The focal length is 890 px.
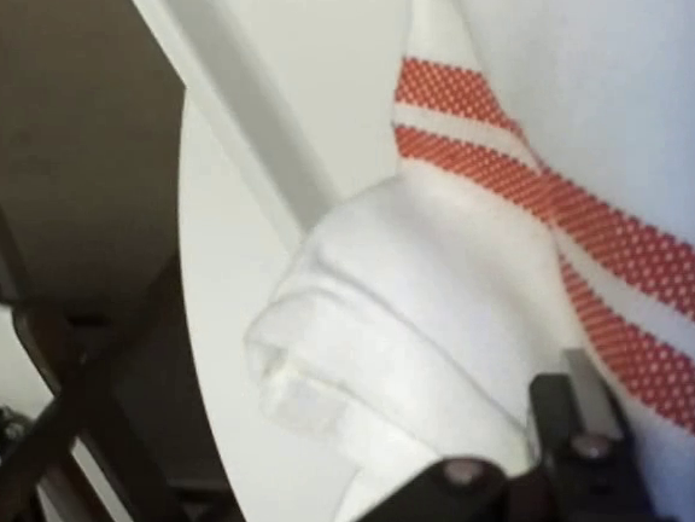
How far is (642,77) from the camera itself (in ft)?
0.44

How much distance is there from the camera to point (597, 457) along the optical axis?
0.12 meters

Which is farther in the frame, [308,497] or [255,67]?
[308,497]

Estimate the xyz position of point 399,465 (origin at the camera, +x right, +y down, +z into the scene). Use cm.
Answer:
(1.1, 4.2, 17.9)

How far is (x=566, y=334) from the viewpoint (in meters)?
0.17

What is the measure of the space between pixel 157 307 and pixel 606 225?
1010mm

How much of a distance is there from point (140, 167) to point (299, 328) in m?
1.36

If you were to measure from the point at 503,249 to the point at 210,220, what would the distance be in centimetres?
29.9

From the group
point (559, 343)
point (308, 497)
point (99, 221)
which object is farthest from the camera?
point (99, 221)

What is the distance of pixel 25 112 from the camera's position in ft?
4.97

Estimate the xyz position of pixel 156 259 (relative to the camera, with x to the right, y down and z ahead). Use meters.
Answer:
(-0.320, -0.001, 1.574)

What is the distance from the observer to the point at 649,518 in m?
0.10

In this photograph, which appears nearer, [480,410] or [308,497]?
[480,410]

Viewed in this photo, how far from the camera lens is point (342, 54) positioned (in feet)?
1.23

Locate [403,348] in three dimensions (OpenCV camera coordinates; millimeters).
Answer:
(11, 18, 176)

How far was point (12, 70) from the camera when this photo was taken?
1484 millimetres

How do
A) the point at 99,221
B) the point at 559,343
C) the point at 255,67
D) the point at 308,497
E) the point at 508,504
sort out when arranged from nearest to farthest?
the point at 508,504 < the point at 559,343 < the point at 255,67 < the point at 308,497 < the point at 99,221

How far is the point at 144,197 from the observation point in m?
1.52

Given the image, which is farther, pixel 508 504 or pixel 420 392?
pixel 420 392

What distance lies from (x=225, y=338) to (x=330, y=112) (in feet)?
0.53

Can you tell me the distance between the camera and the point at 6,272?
1.61 meters

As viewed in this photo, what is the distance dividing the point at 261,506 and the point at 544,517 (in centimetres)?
45.3

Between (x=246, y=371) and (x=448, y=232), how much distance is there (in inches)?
13.18
